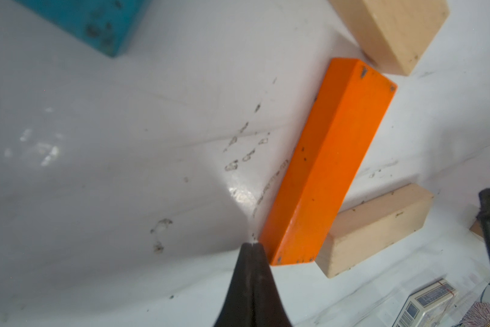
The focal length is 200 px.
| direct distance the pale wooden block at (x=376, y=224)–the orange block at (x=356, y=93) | 0.080 metres |
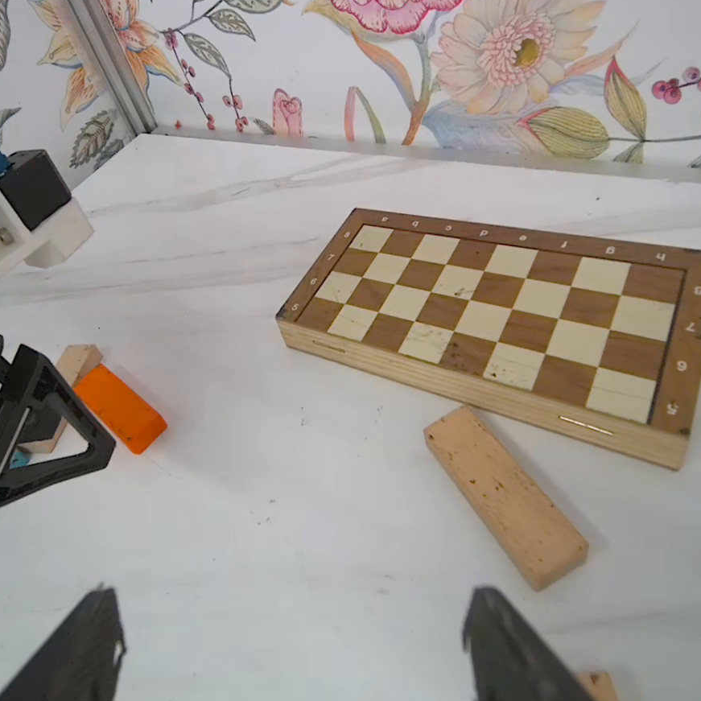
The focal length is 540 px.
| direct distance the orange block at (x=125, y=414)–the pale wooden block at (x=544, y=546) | 0.274 metres |
